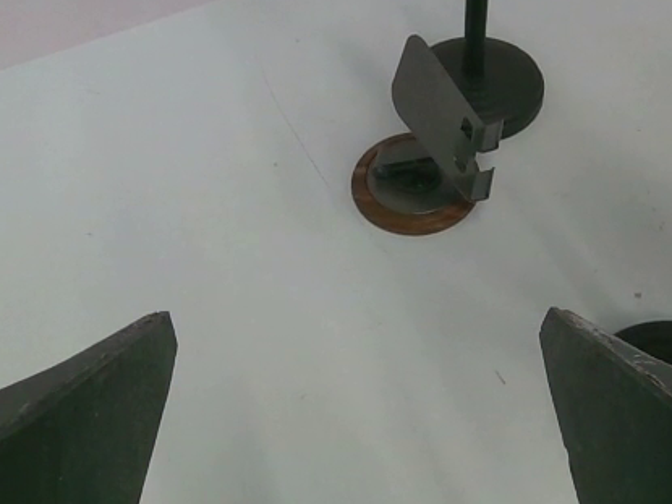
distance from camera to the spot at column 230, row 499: 35.1cm
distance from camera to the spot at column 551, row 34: 53.5cm
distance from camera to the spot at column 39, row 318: 43.7cm
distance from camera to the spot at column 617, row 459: 10.6cm
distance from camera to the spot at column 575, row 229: 41.9cm
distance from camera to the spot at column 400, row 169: 44.7cm
